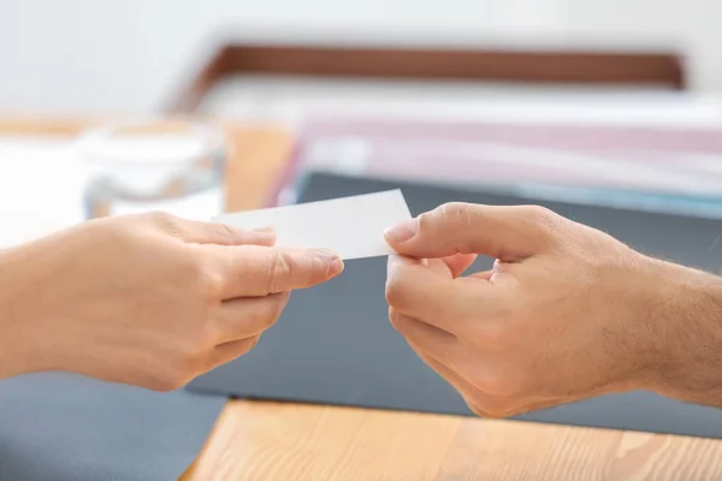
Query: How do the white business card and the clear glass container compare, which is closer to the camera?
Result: The white business card
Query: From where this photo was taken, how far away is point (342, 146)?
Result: 98.9 centimeters
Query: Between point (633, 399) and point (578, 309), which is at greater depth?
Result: Point (633, 399)
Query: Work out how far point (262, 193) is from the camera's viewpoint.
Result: 94.9 centimeters
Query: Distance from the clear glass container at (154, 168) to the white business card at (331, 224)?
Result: 21.9 centimeters
